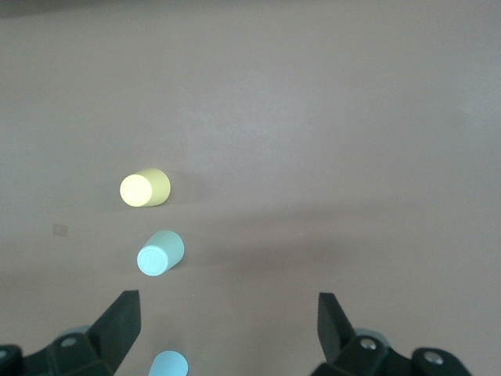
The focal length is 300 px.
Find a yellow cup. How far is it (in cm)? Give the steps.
Position in the image: (145, 188)
Edge pixels: (120, 187), (170, 187)
Apparent span = 170 - 120 = 50 px
True span ~ 9.6 cm
Distance from the camera = focal length * true span / apparent span = 300 * 9.6 / 50 = 57.6 cm
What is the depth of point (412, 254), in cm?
60.5
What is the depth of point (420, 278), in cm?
60.8
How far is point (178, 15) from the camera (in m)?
0.575
